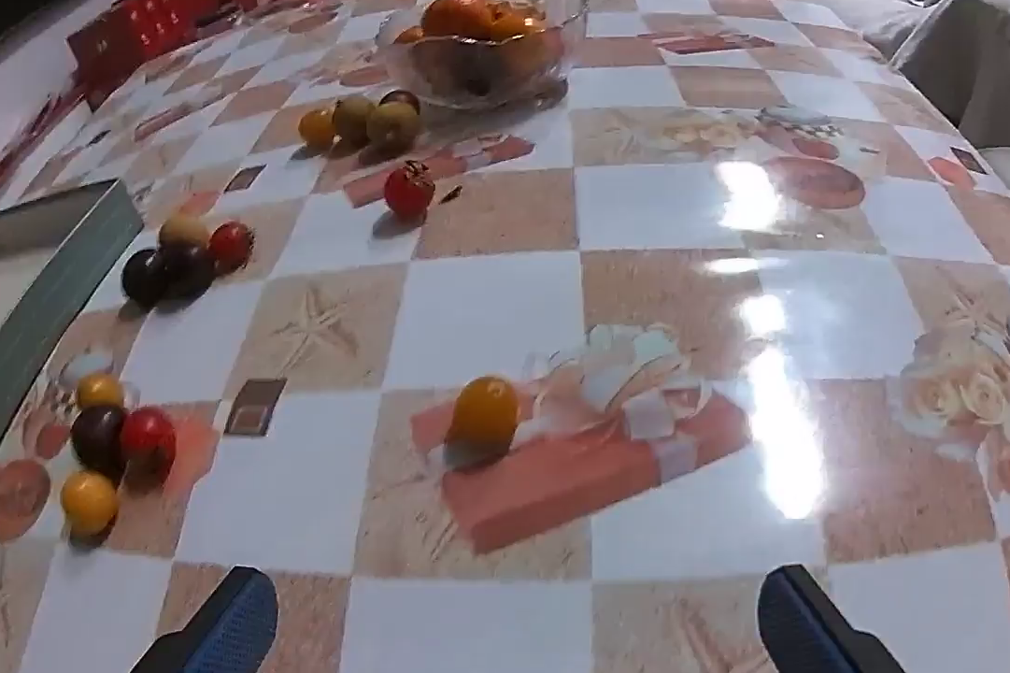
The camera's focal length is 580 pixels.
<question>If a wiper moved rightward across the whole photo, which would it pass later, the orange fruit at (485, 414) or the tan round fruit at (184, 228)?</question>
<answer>The orange fruit</answer>
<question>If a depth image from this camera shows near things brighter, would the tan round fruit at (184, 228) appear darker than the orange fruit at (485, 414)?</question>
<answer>Yes</answer>
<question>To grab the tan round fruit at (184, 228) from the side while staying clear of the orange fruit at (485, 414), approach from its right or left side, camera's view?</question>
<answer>Left</answer>
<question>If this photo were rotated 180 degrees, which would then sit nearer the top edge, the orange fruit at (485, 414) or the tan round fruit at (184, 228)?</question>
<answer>The orange fruit</answer>
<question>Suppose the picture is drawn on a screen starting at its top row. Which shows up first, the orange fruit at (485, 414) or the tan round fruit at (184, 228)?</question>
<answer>The tan round fruit</answer>
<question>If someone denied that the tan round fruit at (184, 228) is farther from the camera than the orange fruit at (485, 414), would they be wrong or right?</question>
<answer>Wrong</answer>
